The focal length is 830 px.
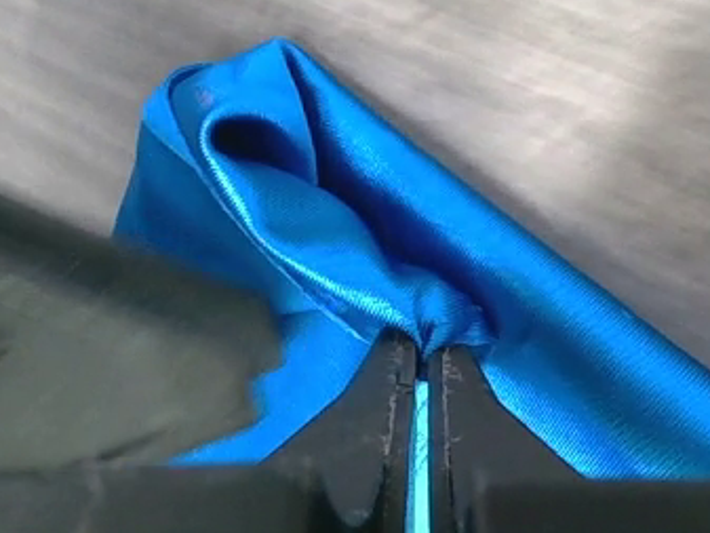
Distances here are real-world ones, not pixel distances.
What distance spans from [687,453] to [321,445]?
0.070 metres

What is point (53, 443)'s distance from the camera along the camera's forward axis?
12.4cm

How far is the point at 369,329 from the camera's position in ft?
0.500

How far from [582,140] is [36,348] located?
0.091 meters

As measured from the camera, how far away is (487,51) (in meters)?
0.142

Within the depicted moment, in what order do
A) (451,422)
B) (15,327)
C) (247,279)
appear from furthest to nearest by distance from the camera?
1. (247,279)
2. (15,327)
3. (451,422)

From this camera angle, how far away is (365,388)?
113 mm

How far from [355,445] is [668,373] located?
0.210 ft

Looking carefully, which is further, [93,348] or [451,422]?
[93,348]

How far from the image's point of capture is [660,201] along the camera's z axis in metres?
0.132

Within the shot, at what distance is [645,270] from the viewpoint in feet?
0.445

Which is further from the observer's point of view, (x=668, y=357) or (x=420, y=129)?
(x=420, y=129)

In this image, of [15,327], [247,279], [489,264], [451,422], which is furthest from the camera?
[247,279]

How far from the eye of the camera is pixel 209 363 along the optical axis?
4.96 inches

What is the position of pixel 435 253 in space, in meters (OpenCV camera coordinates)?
(0.015, -0.002, 0.147)

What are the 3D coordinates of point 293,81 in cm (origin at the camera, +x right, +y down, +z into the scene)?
(-1.1, -3.5, 15.6)

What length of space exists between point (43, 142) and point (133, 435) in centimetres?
11.4

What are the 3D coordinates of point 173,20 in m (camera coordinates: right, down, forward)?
(-0.038, -0.053, 0.180)

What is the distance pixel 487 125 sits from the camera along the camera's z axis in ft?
0.478

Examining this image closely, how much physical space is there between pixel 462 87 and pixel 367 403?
6.6 cm

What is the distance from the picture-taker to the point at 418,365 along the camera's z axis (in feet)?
0.450

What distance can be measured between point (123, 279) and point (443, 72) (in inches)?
2.59
